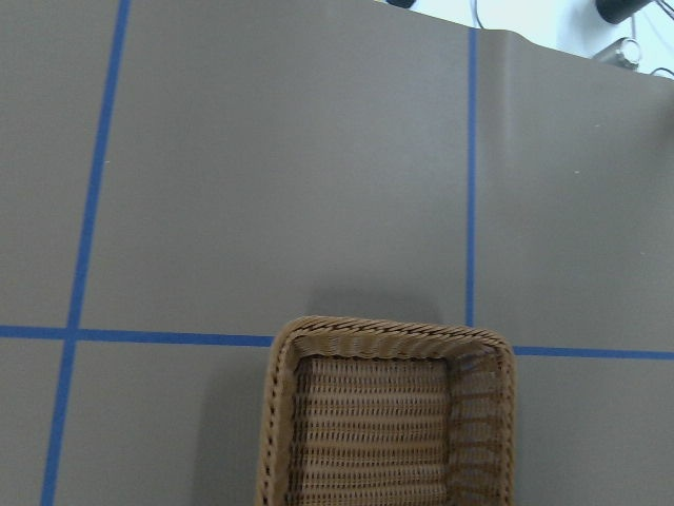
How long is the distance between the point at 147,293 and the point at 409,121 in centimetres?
34.1

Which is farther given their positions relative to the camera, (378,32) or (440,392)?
(378,32)

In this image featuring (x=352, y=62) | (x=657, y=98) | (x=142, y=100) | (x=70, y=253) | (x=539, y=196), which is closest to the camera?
(x=70, y=253)

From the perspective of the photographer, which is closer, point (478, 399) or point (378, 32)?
point (478, 399)

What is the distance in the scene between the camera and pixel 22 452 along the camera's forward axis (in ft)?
1.32

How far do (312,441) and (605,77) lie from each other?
0.62 meters

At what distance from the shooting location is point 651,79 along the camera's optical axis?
70.8 centimetres

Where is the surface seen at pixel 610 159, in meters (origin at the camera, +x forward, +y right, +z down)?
(0.659, 0.369, -0.129)

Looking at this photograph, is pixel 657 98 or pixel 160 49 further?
pixel 657 98

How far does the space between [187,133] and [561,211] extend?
45.9 cm

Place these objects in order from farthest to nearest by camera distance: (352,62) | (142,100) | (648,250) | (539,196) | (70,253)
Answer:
1. (648,250)
2. (539,196)
3. (352,62)
4. (142,100)
5. (70,253)

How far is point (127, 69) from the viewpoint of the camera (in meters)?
0.47

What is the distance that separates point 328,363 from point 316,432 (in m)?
0.07

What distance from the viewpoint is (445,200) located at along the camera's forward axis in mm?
569

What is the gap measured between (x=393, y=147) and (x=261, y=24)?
194 mm

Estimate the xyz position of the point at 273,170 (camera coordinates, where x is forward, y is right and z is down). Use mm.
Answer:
(508, -66, -88)

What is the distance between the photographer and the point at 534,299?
0.59 m

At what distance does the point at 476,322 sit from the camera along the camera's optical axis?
557mm

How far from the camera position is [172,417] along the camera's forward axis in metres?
0.44

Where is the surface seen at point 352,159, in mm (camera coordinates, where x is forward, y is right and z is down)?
(538, 17, -105)

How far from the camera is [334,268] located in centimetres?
51.3

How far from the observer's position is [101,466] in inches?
16.50

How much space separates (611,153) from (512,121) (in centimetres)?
16.1
